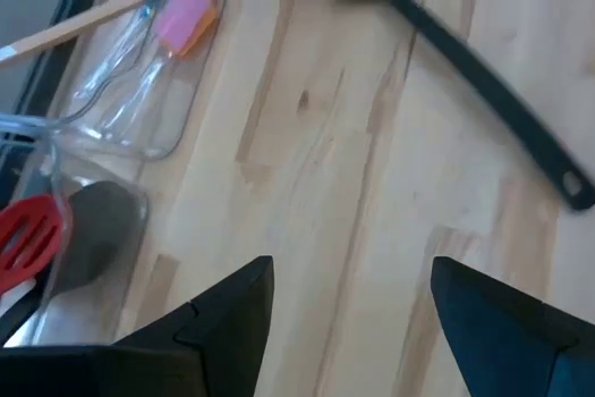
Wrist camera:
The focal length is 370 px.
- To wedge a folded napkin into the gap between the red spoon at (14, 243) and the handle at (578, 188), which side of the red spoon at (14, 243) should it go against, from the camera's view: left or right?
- right
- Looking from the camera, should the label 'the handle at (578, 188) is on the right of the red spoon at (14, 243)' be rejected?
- no
